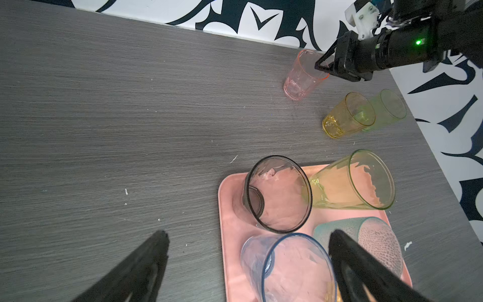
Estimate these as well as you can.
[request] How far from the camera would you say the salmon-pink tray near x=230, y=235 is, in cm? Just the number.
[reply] 29.0
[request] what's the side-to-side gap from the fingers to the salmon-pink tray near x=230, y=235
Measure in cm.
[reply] left by 2.8
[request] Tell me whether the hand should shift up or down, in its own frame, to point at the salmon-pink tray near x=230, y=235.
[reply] down
